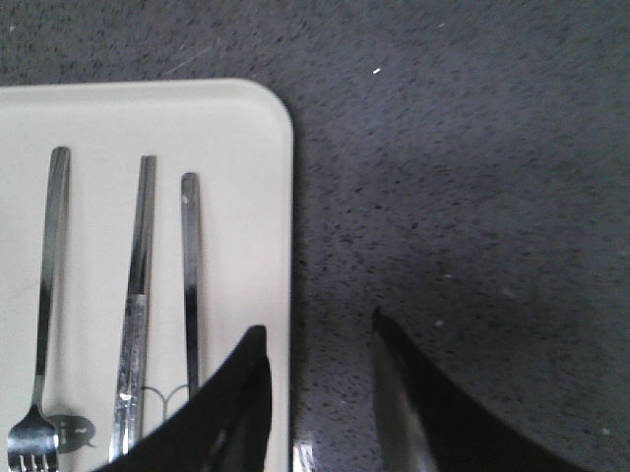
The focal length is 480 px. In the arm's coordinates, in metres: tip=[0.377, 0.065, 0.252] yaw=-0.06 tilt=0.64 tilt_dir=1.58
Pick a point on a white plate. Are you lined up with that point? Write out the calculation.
White plate: at (223, 130)
Going straight down, the gripper lands at: (338, 361)
Offset right in the picture ≈ -0.060 m
Offset up in the picture ≈ 0.125 m
Picture right, in the arm's axes = (cos(yaw), sin(yaw)) = (cos(-0.06), sin(-0.06)) = (0.998, -0.060)
Picture up, in the arm's axes = (-sin(yaw), cos(yaw)) = (0.060, 0.998)
Move = offset right × picture right + offset up × picture up = -0.060 × (0.998, -0.060) + 0.125 × (0.060, 0.998) = (-0.052, 0.128) m
Goal = tip + move = (0.377, 0.065) + (-0.052, 0.128) = (0.325, 0.193) m
Distance to move = √((-0.052)² + 0.128²) = 0.138 m
Lined up (within 0.02 m)? 0.138 ≥ 0.02, so no
